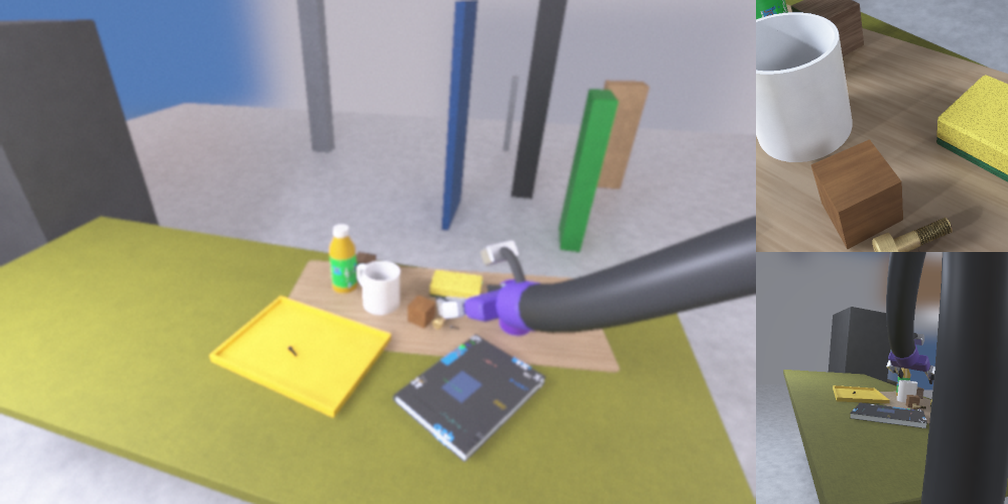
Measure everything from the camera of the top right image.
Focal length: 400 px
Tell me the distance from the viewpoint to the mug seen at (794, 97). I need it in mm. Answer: 253
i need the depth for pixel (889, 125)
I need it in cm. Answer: 31.6
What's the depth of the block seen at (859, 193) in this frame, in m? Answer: 0.222
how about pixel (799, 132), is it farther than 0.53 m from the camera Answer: nope
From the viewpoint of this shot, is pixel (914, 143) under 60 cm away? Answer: yep
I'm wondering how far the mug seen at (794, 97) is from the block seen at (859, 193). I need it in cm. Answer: 7.5
